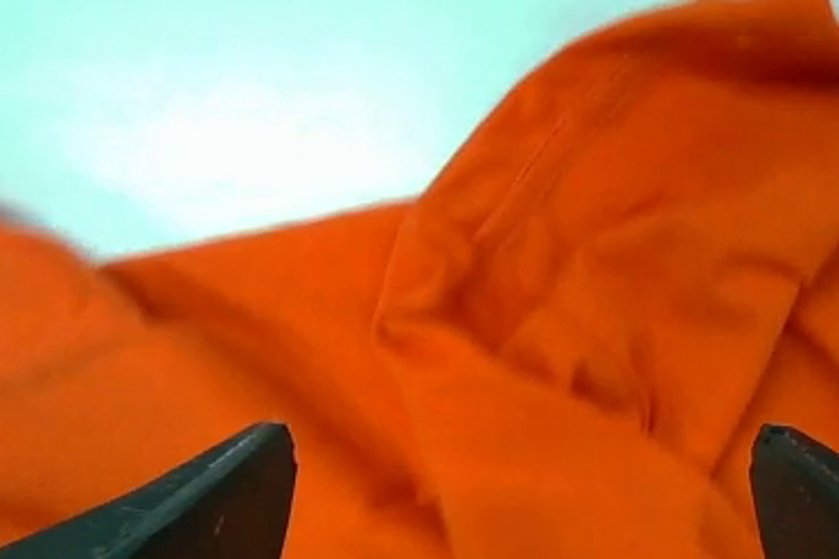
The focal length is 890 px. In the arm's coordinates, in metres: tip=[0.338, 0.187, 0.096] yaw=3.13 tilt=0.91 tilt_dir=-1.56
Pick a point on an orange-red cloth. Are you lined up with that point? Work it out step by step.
Orange-red cloth: pixel (713, 228)
Where the gripper would land if lowered vertically: (530, 422)
Offset right in the picture ≈ 0.044 m
Offset up in the picture ≈ 0.047 m
Picture right, in the arm's axes = (cos(yaw), sin(yaw)) = (cos(3.13), sin(3.13)) = (-1.000, 0.012)
Picture up, in the arm's axes = (-sin(yaw), cos(yaw)) = (-0.012, -1.000)
Move = offset right · picture right + offset up · picture up = 0.044 · (-1.000, 0.012) + 0.047 · (-0.012, -1.000) = (-0.045, -0.046) m
Target = tip + move = (0.338, 0.187) + (-0.045, -0.046) = (0.293, 0.141) m
Distance to move = √((-0.045)² + (-0.046)²) = 0.064 m
Lined up (within 0.02 m)? 0.064 ≥ 0.02, so no
